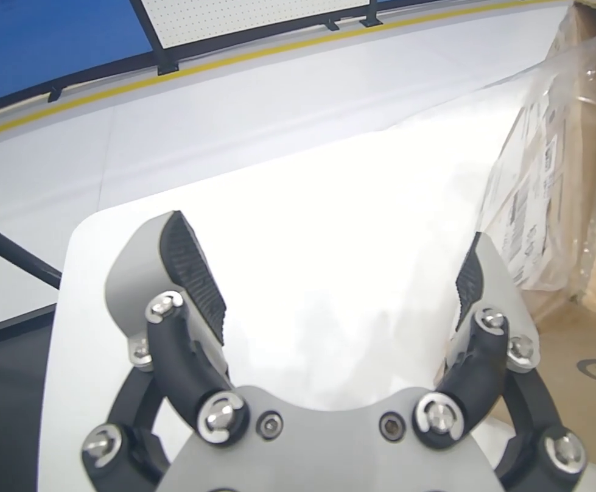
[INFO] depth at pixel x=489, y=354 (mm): 70
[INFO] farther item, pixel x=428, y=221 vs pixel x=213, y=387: pixel x=428, y=221
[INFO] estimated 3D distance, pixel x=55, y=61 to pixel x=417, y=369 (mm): 2518
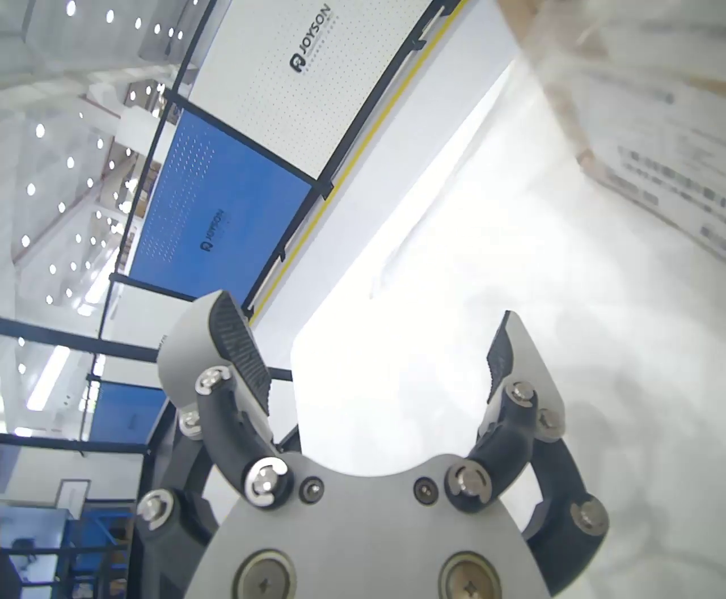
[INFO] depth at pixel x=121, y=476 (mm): 2540
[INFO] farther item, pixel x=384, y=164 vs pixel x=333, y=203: pixel x=333, y=203
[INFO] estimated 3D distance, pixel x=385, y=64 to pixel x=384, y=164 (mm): 799
